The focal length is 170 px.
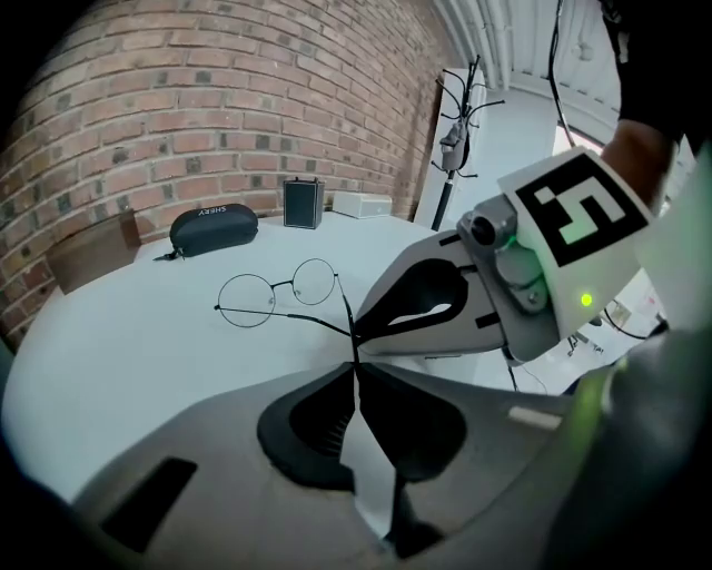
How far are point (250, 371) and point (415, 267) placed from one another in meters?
0.157

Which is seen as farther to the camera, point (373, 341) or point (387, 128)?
point (387, 128)

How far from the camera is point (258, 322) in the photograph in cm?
15.6

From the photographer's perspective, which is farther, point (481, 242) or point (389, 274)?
point (389, 274)

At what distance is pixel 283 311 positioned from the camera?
0.175 meters

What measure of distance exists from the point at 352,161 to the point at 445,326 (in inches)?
30.58

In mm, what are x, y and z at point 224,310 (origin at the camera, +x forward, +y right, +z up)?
(158, -147, -33)

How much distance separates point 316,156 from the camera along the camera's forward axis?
517mm

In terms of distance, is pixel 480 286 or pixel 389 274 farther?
pixel 389 274

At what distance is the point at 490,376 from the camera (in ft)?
0.456

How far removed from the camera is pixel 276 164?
433 millimetres

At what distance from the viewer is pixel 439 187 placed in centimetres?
104.6

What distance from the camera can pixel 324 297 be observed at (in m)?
0.206

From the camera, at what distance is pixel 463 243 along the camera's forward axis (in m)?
0.108

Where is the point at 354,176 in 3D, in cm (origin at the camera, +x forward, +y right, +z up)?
(69.6, -0.7, 47.5)

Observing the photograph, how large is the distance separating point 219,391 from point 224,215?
0.916ft

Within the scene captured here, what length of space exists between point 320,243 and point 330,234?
0.072 metres

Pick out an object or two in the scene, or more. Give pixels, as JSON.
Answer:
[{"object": "red brick wall", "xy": [166, 121]}]
